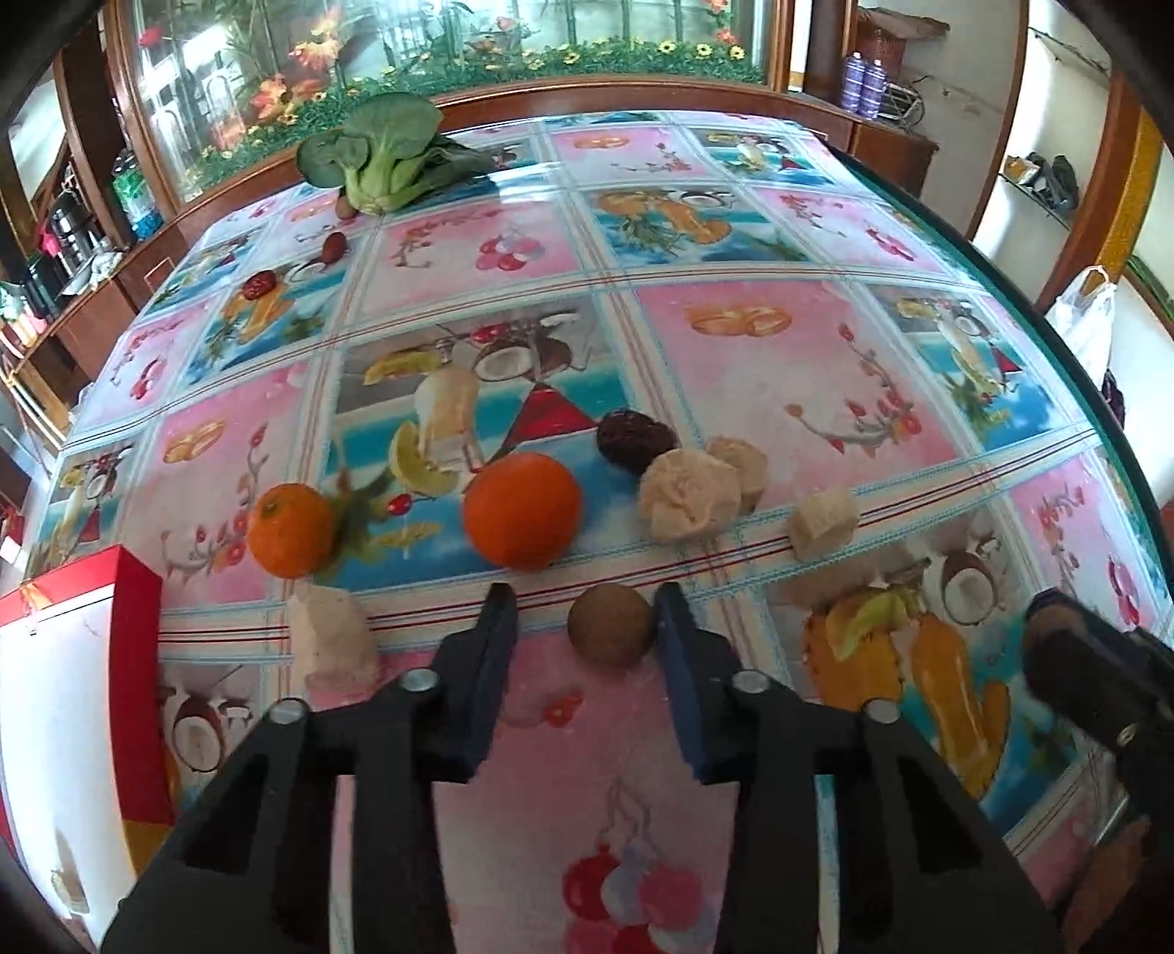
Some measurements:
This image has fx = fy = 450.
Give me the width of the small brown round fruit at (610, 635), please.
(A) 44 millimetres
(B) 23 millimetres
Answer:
(B) 23 millimetres
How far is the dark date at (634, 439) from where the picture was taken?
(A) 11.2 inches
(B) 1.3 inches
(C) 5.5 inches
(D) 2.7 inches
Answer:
(C) 5.5 inches
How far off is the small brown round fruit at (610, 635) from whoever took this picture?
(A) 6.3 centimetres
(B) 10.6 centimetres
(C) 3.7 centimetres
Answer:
(B) 10.6 centimetres
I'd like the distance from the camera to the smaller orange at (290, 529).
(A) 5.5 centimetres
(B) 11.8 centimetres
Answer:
(B) 11.8 centimetres
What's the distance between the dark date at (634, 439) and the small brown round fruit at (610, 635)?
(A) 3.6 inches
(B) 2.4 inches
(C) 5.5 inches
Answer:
(B) 2.4 inches
